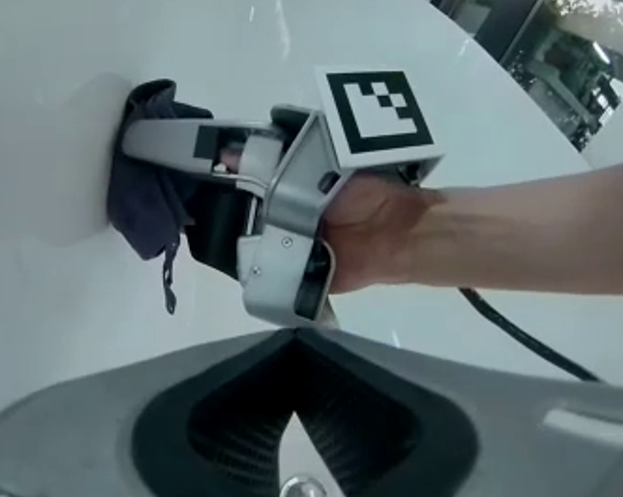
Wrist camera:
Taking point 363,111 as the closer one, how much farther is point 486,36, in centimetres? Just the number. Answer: 71.3
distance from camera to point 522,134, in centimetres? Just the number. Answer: 42.8
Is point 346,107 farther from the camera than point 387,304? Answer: No.
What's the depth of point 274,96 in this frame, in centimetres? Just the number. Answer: 64.0
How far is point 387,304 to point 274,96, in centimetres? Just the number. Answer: 55.8
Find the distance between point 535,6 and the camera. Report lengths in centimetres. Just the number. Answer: 70.4
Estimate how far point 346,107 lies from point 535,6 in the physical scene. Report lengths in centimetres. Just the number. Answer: 135.5
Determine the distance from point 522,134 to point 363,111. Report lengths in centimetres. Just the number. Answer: 48.3
